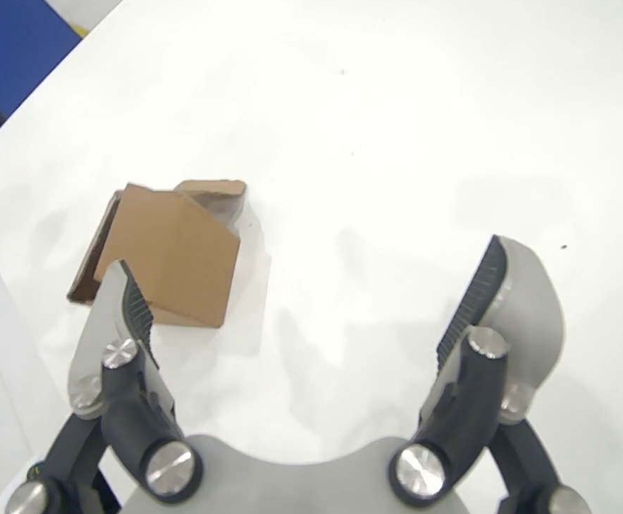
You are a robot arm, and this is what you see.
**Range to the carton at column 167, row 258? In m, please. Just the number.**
0.219

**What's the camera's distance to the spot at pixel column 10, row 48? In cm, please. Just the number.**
103.9

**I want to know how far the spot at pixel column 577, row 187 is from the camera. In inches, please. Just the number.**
9.6

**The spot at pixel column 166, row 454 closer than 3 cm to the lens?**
no

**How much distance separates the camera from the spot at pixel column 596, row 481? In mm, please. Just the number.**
186

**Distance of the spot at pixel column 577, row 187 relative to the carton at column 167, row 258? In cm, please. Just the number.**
28.9

